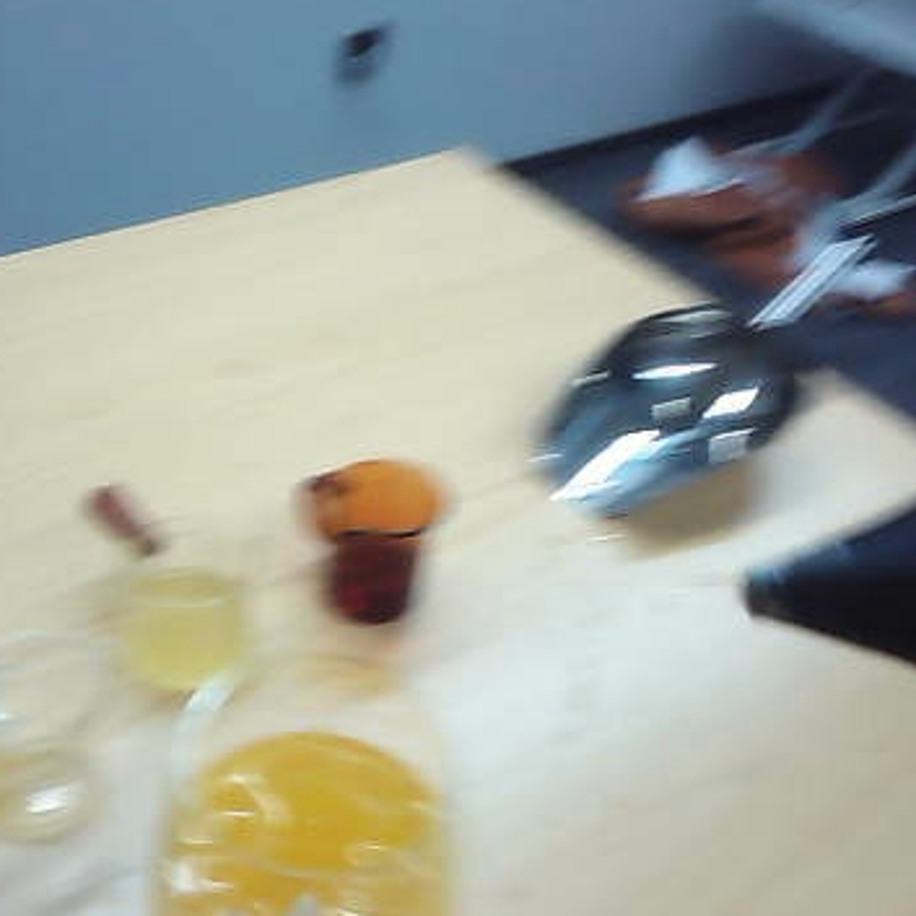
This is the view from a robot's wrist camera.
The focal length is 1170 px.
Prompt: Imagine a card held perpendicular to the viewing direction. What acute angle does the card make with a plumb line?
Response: 37 deg.

